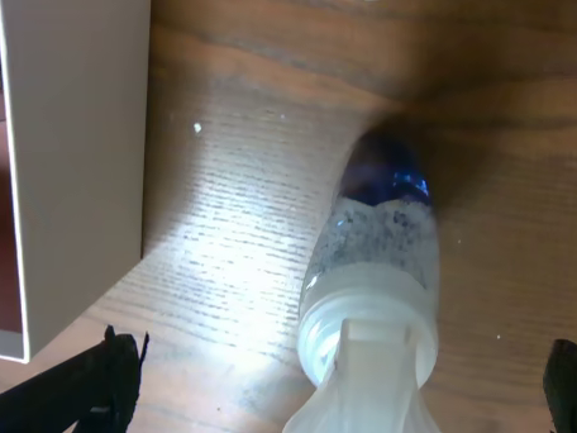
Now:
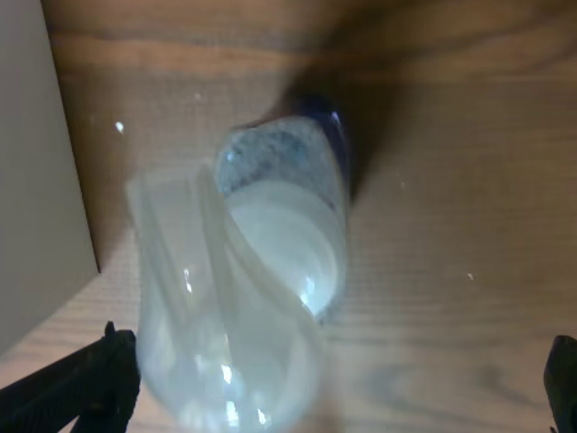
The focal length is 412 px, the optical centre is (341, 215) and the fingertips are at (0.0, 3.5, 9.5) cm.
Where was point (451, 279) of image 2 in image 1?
[478, 335]
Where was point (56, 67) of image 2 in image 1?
[149, 61]
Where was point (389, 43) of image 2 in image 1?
[482, 110]
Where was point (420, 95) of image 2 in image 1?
[498, 163]
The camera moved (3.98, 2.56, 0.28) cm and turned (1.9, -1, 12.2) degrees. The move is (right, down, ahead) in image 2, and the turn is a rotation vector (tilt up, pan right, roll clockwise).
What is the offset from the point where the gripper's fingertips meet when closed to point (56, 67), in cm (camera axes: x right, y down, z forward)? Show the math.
Match in image 1: (149, 61)
Lens distortion: small
With the camera's turn undone = (149, 61) rotated by (-1.9, 1, -12.2) degrees = (133, 120)
Disparity in x = 133 − 56 = 77 px
Pixels from centre = 133 − 341 = -208 px
Depth = (focal length × move right − pixels from centre × move ahead) / disparity = (412 × 3.98 − (-208) × 0.28) / 77 = (1639.76 − (-58.24)) / 77 = 1698 / 77 = 22.1 cm
Right of the camera ≈ -15.5 cm
Down from the camera ≈ -8.0 cm
From the fingertips = (right, down, depth) − fingertips = (-15.5, -8.0, 22.1) − (0.0, 3.5, 9.5) = (-15.5, -11.5, 12.6) cm
Would the fingertips close on that exact spot? no
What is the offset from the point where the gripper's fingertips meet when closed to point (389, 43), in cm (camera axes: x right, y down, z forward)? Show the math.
Match in image 1: (482, 110)
Lens distortion: small
With the camera's turn undone = (482, 110) rotated by (-1.9, 1, -12.2) degrees = (465, 96)
Disparity in x = 465 − 389 = 76 px
Pixels from centre = 465 − 341 = 124 px
Depth = (focal length × move right − pixels from centre × move ahead) / disparity = (412 × 3.98 − 124 × 0.28) / 76 = (1639.76 − 34.72) / 76 = 1605.04 / 76 = 21.1 cm
Right of the camera = (x − centre x) × depth / focal length = (389 − 341) × 21.1 / 412 = 2.5 cm
Down from the camera = (y − centre y) × depth / focal length = (43 − 215) × 21.1 / 412 = -8.8 cm
From the fingertips = (right, down, depth) − fingertips = (2.5, -8.8, 21.1) − (0.0, 3.5, 9.5) = (2.5, -12.3, 11.6) cm
Would the fingertips close on that exact spot? no
